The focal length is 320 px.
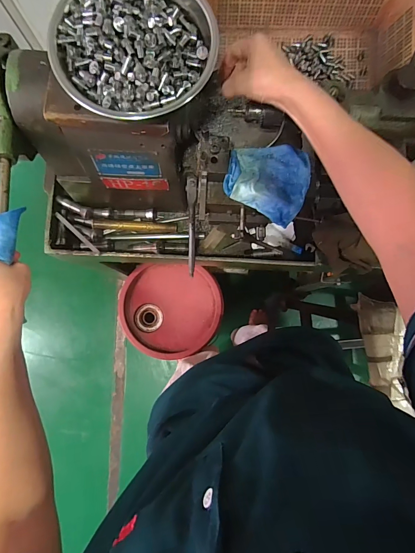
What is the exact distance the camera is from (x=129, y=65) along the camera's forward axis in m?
0.323

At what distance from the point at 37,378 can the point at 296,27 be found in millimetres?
1394

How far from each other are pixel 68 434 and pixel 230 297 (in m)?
0.817

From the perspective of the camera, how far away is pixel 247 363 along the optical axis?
396 mm

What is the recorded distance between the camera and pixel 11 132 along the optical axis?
16.80 inches

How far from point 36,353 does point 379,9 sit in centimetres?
144.4

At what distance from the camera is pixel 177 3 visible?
1.193 ft

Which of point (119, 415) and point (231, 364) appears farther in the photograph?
point (119, 415)

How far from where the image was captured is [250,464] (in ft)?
0.662

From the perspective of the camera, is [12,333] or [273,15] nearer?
[12,333]

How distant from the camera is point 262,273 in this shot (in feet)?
4.330

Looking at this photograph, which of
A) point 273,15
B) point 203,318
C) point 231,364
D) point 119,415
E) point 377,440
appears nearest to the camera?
point 377,440

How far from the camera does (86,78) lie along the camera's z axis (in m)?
0.333

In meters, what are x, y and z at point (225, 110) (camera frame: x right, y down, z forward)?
(0.028, -0.263, 0.514)

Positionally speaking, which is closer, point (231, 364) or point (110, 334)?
point (231, 364)

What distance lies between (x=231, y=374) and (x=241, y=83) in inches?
13.37

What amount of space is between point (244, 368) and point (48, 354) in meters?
1.127

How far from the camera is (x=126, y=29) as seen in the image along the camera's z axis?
32.1 cm

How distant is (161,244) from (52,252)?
21.0 centimetres

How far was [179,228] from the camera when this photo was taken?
2.162 feet

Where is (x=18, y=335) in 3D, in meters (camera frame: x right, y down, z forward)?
(-0.215, 0.067, 0.368)

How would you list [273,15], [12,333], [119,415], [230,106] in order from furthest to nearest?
[119,415]
[273,15]
[230,106]
[12,333]

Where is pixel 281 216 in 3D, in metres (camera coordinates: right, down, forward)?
(0.101, -0.082, 0.443)
